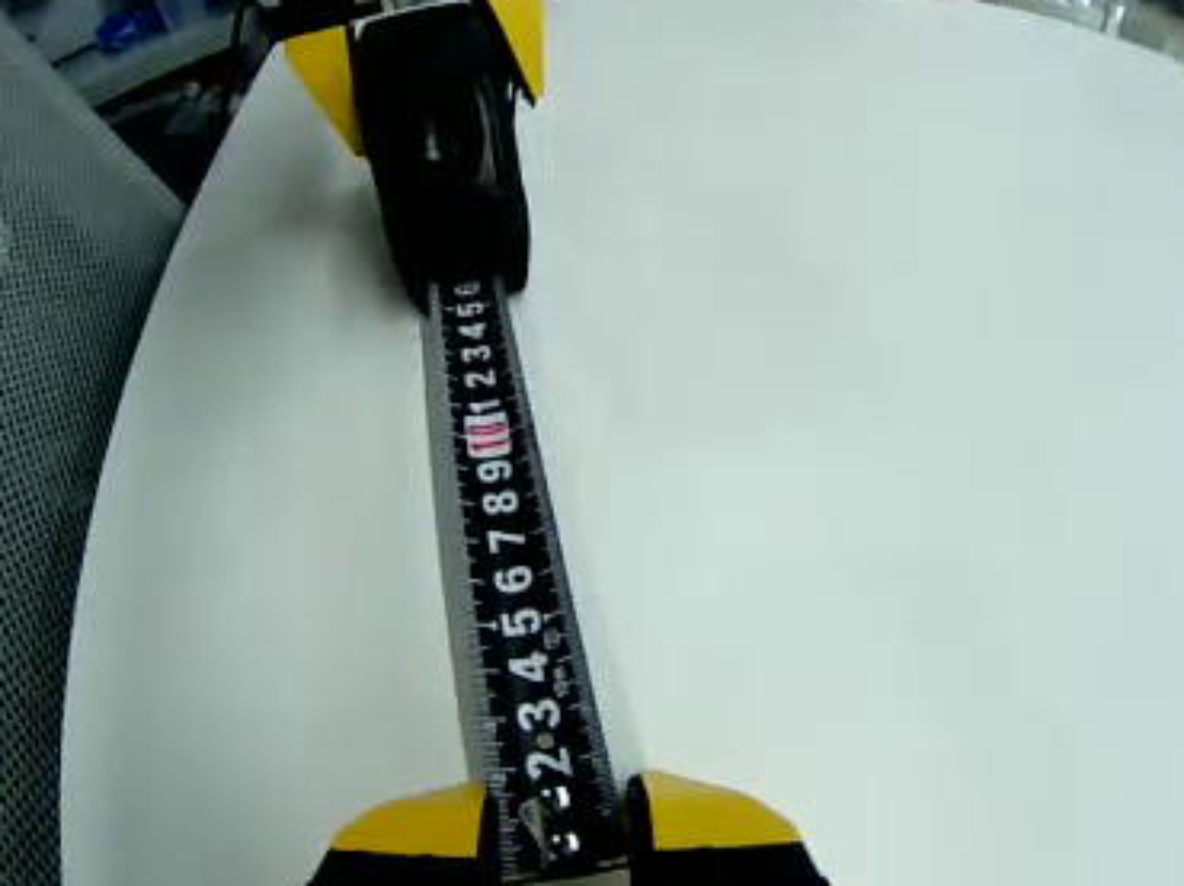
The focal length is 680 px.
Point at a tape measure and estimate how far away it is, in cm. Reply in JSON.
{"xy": [529, 695], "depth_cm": 12.8}
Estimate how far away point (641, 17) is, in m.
0.393
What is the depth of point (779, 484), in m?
0.168
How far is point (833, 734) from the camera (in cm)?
13.0
